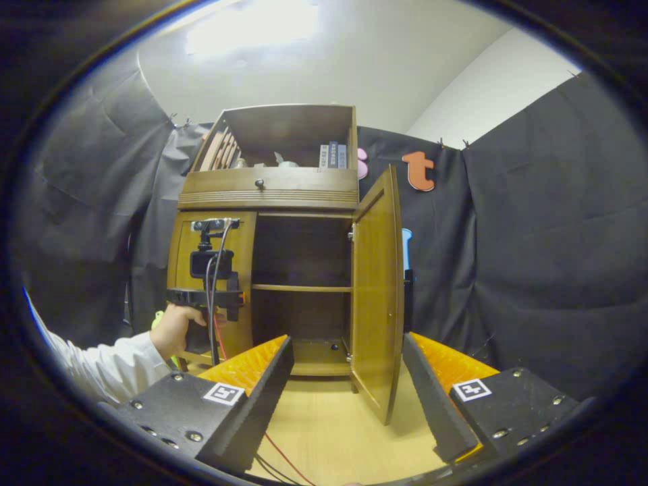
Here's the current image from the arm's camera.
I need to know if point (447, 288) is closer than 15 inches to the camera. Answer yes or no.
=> no
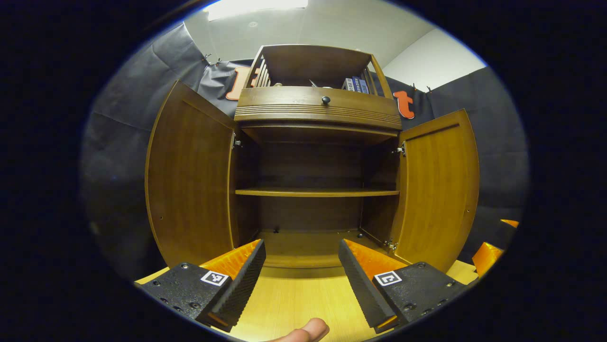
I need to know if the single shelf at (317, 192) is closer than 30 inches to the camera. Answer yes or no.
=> yes
